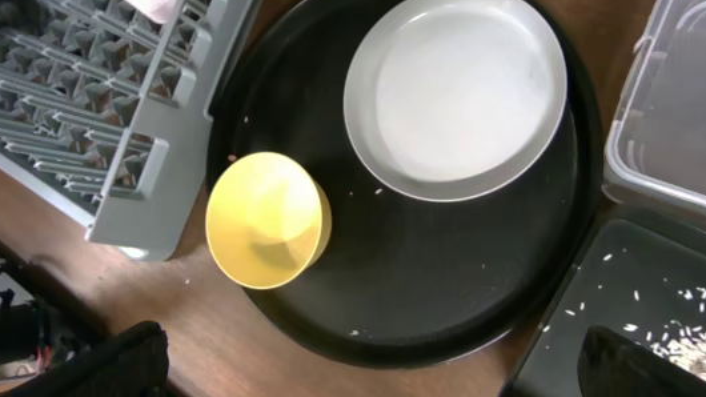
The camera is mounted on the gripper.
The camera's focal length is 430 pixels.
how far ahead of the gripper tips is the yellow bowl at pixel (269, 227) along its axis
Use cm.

30.1 centimeters

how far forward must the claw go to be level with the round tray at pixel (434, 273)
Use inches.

9.3 inches

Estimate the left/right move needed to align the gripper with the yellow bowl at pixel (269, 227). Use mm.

left by 102 millimeters

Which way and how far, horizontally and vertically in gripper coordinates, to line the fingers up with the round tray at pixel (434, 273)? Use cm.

right by 5.4 centimeters; down by 15.0 centimeters

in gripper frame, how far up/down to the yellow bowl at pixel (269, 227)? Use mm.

down by 141 millimeters

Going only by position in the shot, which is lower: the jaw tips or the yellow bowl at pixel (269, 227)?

the jaw tips

